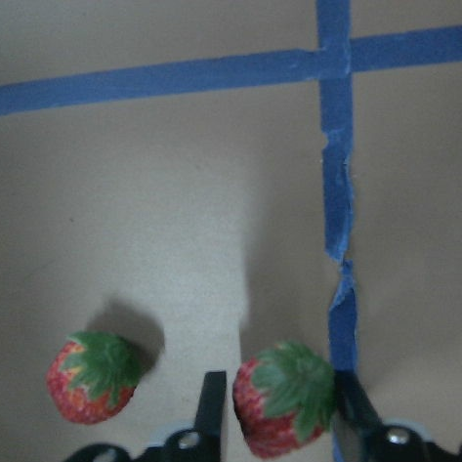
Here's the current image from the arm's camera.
The estimated width of the red strawberry at pixel (x=283, y=390) is 3.2 centimetres.
From where the picture was taken, the red strawberry at pixel (x=283, y=390) is about 13.2 centimetres away.
